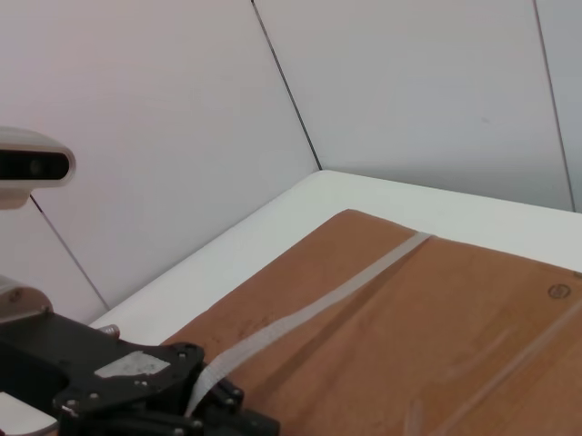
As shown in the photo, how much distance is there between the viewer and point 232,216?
880 mm

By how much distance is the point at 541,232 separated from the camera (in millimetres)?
505

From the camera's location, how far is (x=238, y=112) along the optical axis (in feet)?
2.81

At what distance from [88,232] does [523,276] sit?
0.63m

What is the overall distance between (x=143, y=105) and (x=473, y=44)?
1.463 ft

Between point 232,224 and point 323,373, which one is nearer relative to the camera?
point 323,373

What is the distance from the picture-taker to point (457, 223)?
58.1 centimetres

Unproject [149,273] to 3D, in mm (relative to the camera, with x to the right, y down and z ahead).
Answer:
(-219, 81, 819)

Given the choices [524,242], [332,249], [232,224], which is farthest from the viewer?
[232,224]

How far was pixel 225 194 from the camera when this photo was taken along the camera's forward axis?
2.850ft

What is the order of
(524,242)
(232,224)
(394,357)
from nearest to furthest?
(394,357) → (524,242) → (232,224)

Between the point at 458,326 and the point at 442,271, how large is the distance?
1.88 inches

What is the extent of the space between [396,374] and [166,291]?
519 mm

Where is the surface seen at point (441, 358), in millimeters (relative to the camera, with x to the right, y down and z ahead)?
(68, 66, 261)

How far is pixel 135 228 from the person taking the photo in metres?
0.80

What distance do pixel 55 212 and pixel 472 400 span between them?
2.121 feet

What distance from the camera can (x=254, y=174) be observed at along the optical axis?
0.89 meters

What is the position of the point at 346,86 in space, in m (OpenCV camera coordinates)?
(0.069, -0.188, 0.779)

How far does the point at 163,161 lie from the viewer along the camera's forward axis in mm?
806

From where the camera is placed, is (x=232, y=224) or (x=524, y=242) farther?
(x=232, y=224)

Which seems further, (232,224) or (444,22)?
(232,224)

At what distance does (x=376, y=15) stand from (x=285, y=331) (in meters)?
0.47

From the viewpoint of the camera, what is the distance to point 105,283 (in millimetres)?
790
